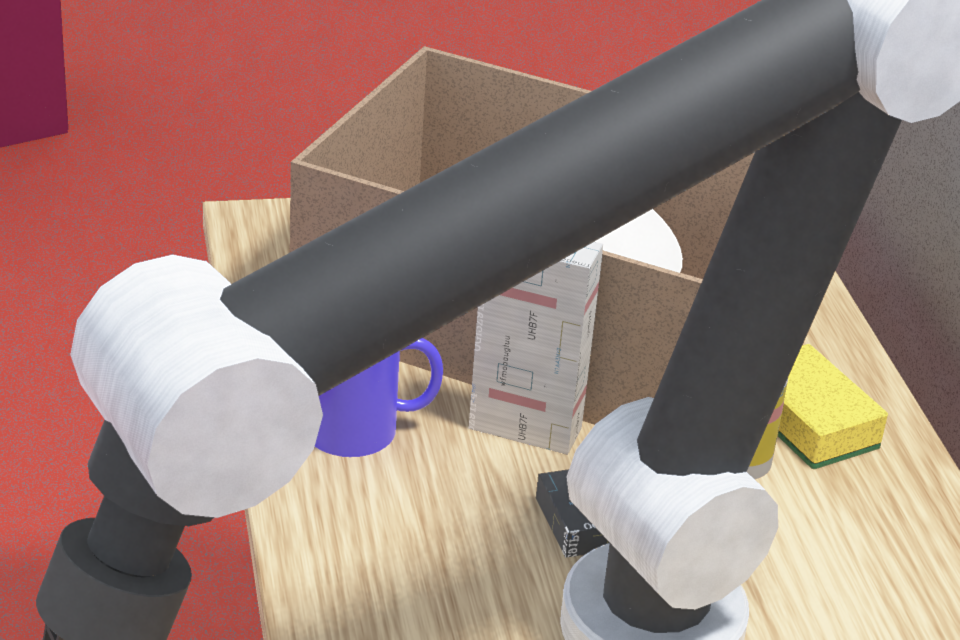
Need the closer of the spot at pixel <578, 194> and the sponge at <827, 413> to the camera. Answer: The spot at pixel <578, 194>
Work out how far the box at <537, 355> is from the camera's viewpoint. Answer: ~1.59 m
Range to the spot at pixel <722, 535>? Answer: ~1.35 m
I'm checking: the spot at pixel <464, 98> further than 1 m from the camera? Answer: Yes
